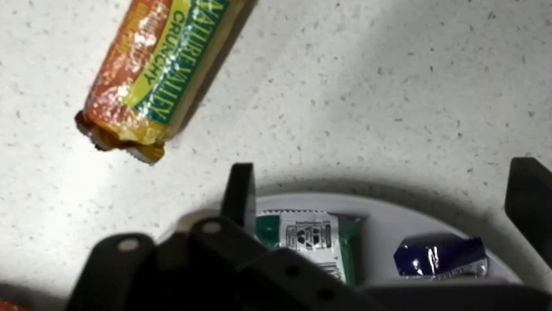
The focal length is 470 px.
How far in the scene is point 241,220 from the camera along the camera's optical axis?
0.127 meters

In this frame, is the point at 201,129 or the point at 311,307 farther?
the point at 201,129

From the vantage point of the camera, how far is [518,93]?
0.216 metres

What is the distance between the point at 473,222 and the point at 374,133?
0.237 feet

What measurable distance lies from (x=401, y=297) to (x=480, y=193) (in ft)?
0.546

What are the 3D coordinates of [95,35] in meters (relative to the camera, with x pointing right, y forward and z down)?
(-0.088, 0.232, -0.059)

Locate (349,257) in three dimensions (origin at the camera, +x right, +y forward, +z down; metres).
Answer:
(0.039, 0.251, 0.054)

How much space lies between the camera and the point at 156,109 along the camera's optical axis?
21.7cm

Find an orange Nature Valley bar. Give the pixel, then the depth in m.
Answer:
(167,40), 0.202 m

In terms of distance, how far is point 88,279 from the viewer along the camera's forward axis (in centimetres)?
10.0

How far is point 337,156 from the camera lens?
24.1 centimetres

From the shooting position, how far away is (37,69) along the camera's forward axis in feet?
0.796

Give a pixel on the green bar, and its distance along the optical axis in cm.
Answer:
(317,233), 24.9 cm

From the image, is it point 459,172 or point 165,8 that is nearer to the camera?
point 165,8

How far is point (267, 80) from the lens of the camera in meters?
0.230

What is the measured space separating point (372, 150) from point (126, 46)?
127 millimetres

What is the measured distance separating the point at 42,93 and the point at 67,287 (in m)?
0.125

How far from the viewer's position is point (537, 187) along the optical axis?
0.140 m
